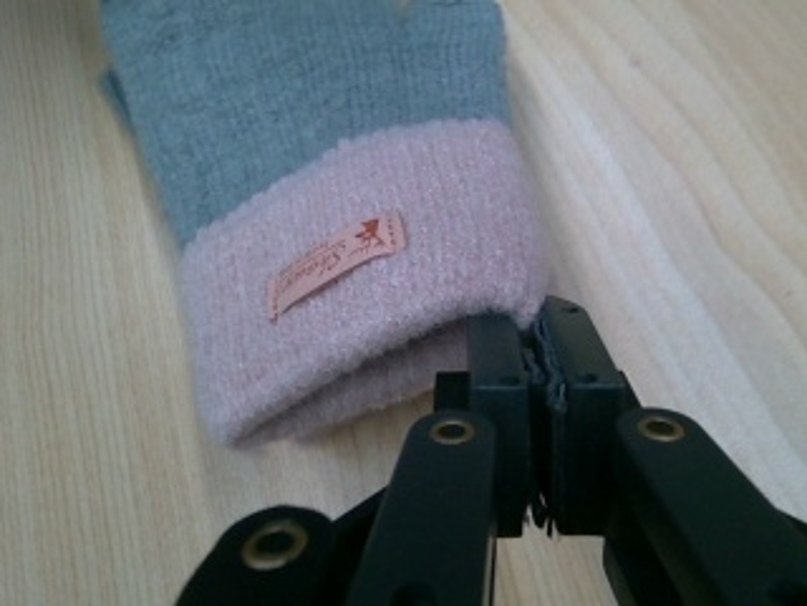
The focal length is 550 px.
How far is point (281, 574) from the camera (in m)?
0.052
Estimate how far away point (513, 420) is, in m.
0.077
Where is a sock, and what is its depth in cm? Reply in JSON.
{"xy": [313, 109], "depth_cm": 15.2}
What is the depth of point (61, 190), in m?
0.172
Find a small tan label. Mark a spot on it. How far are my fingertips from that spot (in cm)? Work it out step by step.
Where the fingertips would meet: pixel (519, 334), depth ~ 11.2 cm
Small tan label: pixel (371, 241), depth ~ 12.9 cm
Ahead = object depth - fingertip depth = 12.9 - 11.2 = 1.7 cm
Right of the fingertips ~ -3.3 cm
Down from the fingertips ~ -2.1 cm
Total distance = sqrt(ahead**2 + right**2 + down**2) = sqrt(1.7**2 + (-3.3)**2 + (-2.1)**2) = 4.3 cm
